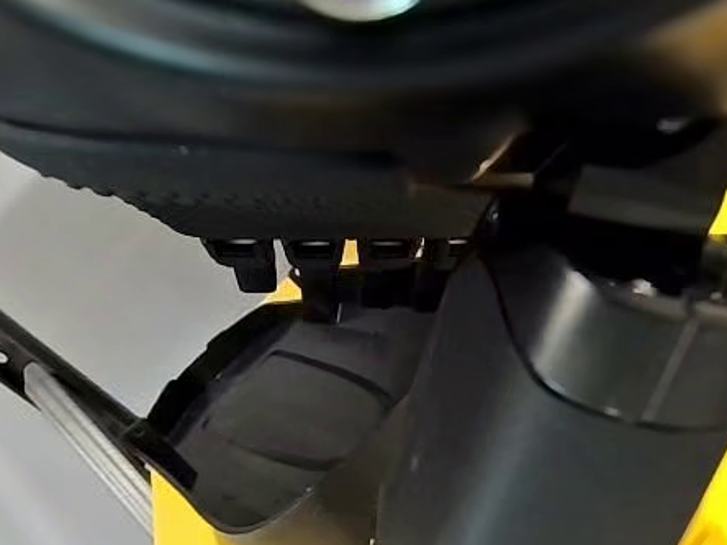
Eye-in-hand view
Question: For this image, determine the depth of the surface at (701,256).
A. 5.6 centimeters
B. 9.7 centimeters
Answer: A

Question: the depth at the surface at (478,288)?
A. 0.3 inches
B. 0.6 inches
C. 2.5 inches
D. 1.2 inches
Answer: C

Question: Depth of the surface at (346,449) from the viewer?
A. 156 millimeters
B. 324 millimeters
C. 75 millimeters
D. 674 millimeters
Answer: A

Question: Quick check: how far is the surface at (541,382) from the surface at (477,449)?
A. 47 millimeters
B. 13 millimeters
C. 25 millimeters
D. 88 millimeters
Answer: B

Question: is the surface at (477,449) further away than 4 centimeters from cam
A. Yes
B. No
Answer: A

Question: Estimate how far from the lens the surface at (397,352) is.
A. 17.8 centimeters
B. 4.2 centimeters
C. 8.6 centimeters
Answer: A

